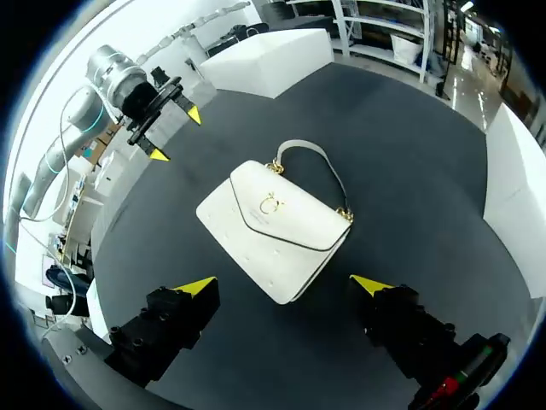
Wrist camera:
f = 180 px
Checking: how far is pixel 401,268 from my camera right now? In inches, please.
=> 8.3 inches
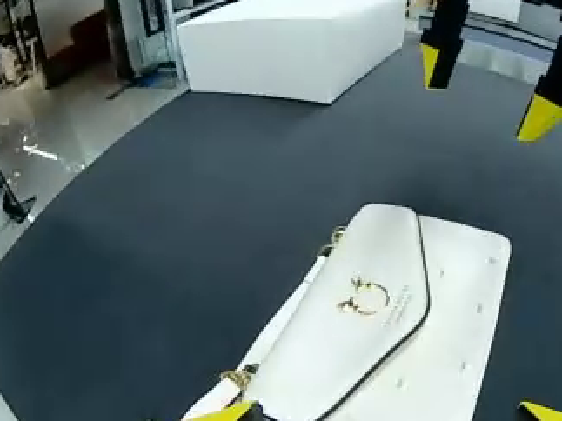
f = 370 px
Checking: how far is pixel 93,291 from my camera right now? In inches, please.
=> 14.3 inches
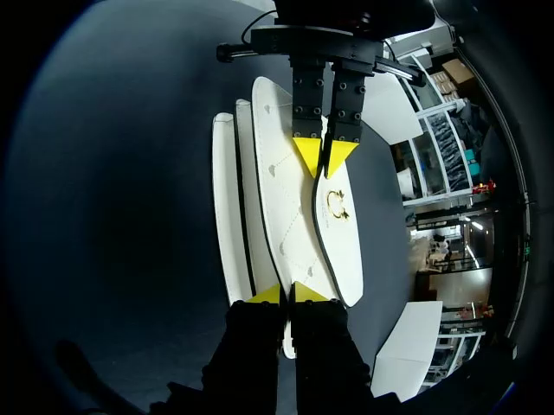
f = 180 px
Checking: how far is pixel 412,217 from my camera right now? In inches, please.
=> 80.8 inches
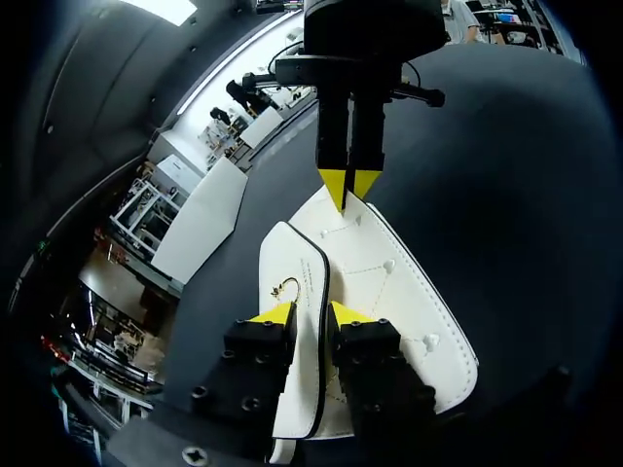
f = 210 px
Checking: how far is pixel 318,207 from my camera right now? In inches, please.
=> 7.6 inches
